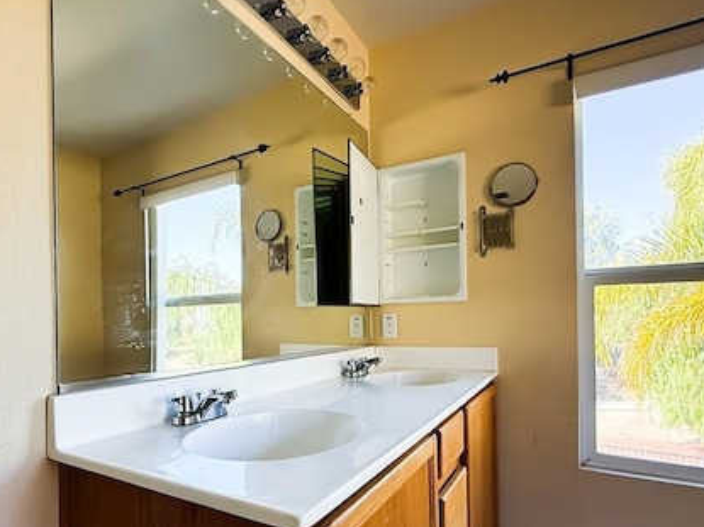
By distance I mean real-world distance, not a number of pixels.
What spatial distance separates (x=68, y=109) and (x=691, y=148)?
1988 mm

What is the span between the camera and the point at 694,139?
176 centimetres

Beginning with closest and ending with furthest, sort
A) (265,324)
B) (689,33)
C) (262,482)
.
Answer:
(262,482) < (265,324) < (689,33)

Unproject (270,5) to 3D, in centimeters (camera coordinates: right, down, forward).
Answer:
(-29, -83, 151)

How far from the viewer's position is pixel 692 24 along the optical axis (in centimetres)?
180

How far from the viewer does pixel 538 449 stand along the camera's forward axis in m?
1.79

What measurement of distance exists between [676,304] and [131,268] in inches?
72.9

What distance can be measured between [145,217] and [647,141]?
71.4 inches

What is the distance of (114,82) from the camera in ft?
3.35

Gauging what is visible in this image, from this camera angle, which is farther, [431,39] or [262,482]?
[431,39]

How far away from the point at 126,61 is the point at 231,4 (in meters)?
0.49

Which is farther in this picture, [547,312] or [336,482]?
[547,312]

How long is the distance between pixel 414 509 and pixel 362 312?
4.21 ft

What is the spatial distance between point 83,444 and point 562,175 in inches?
75.4

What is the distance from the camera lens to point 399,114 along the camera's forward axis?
2.29 meters

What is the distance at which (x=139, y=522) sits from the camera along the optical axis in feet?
2.09

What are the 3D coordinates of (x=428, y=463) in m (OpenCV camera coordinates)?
(0.17, 0.48, 0.98)

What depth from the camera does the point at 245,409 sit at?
115 cm

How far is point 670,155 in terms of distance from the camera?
5.88ft

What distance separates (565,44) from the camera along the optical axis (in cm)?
199

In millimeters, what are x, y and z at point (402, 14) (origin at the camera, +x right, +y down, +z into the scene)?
(200, -1103, 2157)

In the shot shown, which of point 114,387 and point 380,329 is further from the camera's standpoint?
point 380,329

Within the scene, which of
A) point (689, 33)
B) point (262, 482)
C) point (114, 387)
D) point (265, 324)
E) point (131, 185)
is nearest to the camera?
point (262, 482)
